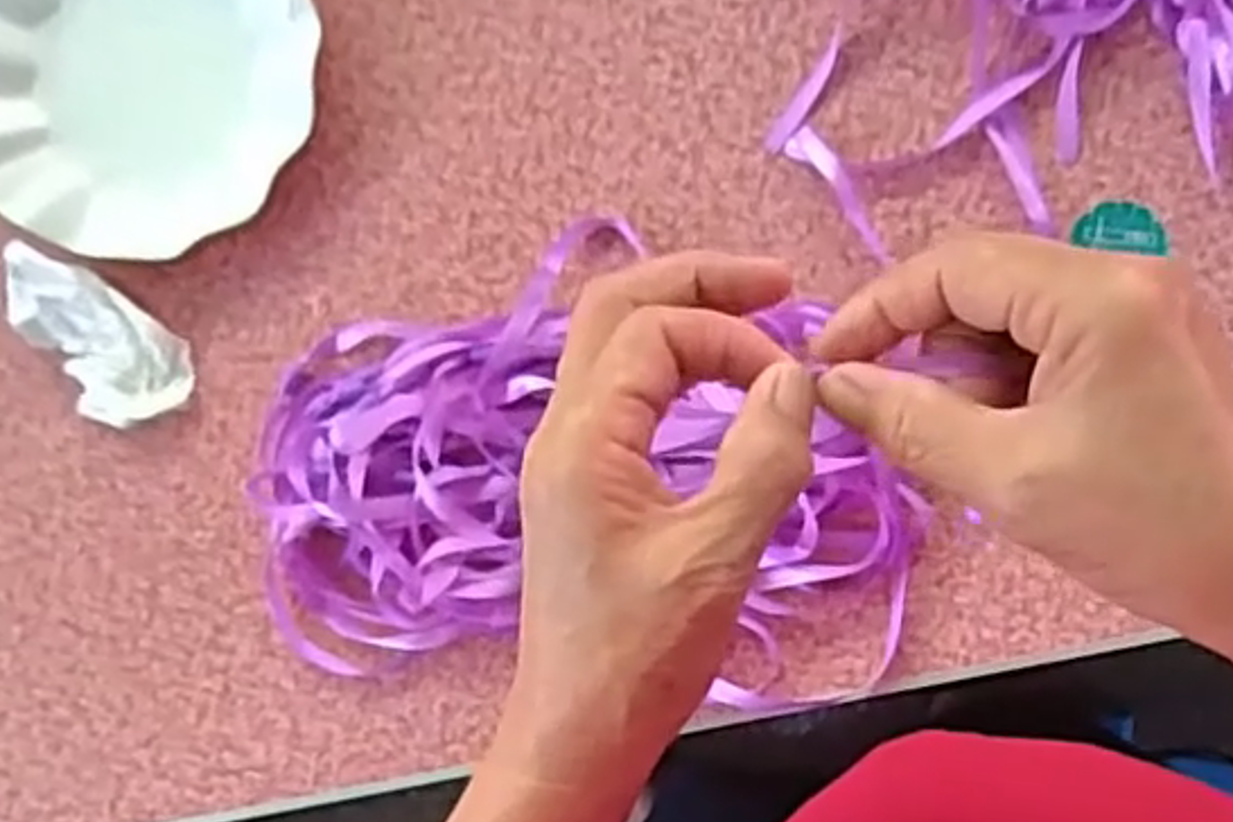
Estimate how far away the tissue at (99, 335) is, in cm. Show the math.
Opposite edges: (2, 255), (191, 400)
Actual span: about 11.8 cm
Span in the image = sqrt((191 - 2)^2 + (400 - 255)^2) = 238 px
Focal length: about 1280 px
Distance = focal length * actual span / span in the image = 1280 * 11.8 / 238 = 63.5 cm
